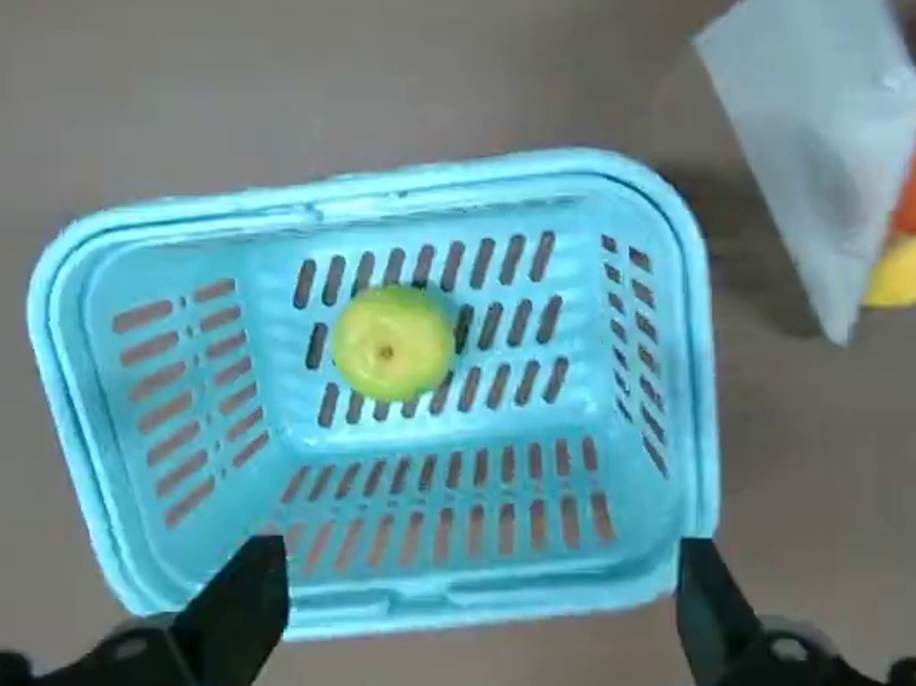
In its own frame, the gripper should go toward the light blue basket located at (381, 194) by 5.7 cm to the left and 9.3 cm up.
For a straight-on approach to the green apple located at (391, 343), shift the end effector 8.0 cm to the left and 0.8 cm up.
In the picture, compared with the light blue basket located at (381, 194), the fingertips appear lower.
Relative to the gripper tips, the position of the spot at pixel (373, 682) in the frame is lower.
